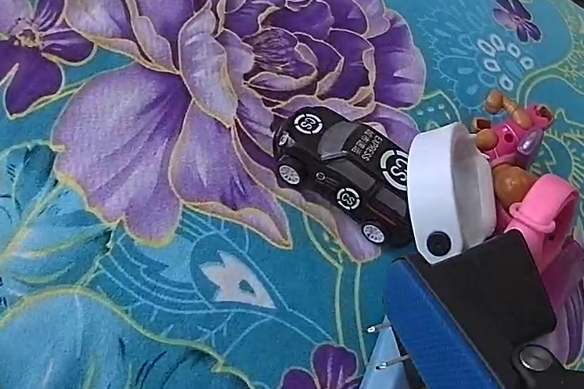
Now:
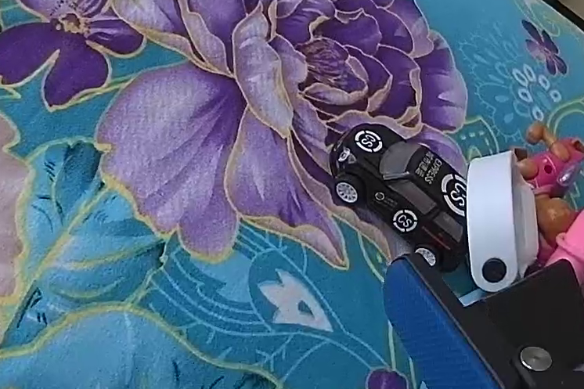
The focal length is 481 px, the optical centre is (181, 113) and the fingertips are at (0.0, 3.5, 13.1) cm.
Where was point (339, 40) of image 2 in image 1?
[289, 28]
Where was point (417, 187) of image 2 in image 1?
[354, 165]
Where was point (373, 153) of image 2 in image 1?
[312, 134]
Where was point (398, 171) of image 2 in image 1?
[335, 151]
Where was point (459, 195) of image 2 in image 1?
[400, 170]
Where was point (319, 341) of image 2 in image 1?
[261, 318]
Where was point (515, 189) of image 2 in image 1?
[462, 160]
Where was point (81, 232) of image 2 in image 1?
[37, 224]
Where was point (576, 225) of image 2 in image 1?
[531, 193]
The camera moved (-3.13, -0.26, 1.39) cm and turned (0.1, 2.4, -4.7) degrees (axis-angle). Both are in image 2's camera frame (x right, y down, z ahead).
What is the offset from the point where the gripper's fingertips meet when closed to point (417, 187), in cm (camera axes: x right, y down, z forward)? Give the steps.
Match in image 1: (354, 165)
Lens distortion: too large to triangulate
Depth ~ 16.3 cm
Right of the camera ~ 8.8 cm
Down from the camera ~ 2.8 cm
Offset = (right, down, depth) - fingertips = (8.8, 2.8, 16.3) - (0.0, 3.5, 13.1) = (8.8, -0.7, 3.2) cm
Would the fingertips close on that exact spot? no
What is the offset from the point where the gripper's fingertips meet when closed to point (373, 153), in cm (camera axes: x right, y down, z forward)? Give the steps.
Match in image 1: (312, 134)
Lens distortion: too large to triangulate
Depth ~ 17.8 cm
Right of the camera ~ 7.5 cm
Down from the camera ~ 1.6 cm
Offset = (right, down, depth) - fingertips = (7.5, 1.6, 17.8) - (0.0, 3.5, 13.1) = (7.5, -1.9, 4.7) cm
Would the fingertips close on that exact spot? no
